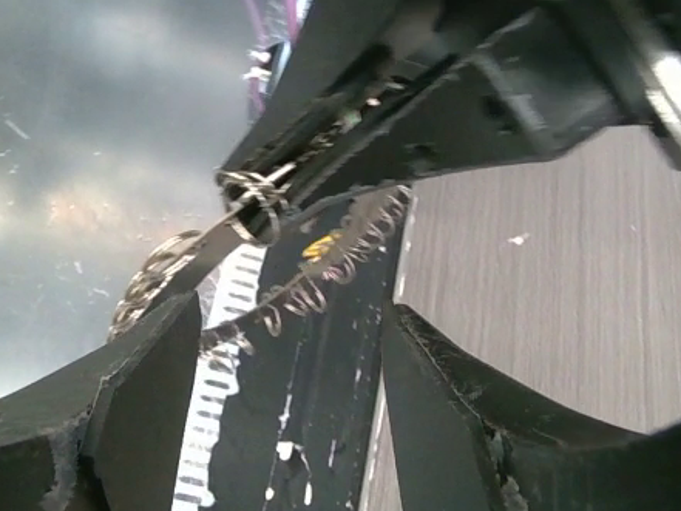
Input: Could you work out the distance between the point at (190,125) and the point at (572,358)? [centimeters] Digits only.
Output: 36.8
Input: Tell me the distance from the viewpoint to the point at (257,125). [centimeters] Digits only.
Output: 16.1
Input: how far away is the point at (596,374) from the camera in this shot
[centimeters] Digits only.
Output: 51.7
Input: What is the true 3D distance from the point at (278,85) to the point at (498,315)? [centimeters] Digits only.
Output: 39.8
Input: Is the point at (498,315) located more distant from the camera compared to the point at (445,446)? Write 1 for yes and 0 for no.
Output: 1
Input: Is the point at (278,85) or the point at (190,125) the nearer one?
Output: point at (278,85)
